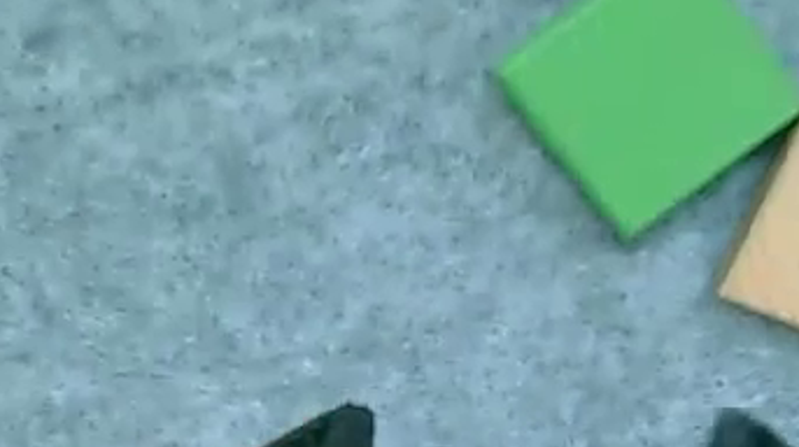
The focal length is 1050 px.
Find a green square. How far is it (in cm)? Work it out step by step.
Pixel: (651, 87)
Endpoints: (555, 155), (741, 16)
Span in pixels = √((741 - 555)² + (155 - 16)²) = 232 px
Actual span ≈ 3.5 cm
Depth = focal length · actual span / span in pixels = 1050 · 3.5 / 232 = 15.8 cm
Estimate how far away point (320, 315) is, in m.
0.185
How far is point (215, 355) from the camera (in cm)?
18.8
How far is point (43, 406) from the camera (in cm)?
19.3
